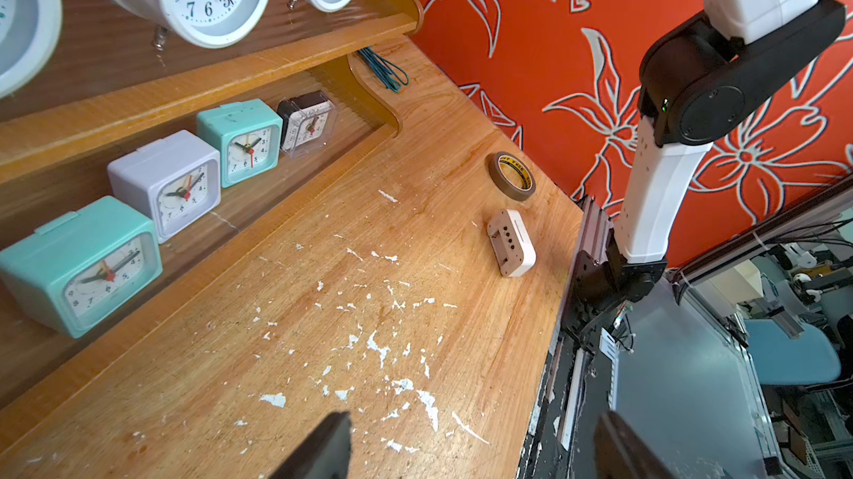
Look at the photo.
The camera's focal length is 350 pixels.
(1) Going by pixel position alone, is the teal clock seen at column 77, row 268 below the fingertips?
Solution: no
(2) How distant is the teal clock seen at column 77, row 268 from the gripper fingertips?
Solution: 23.9 cm
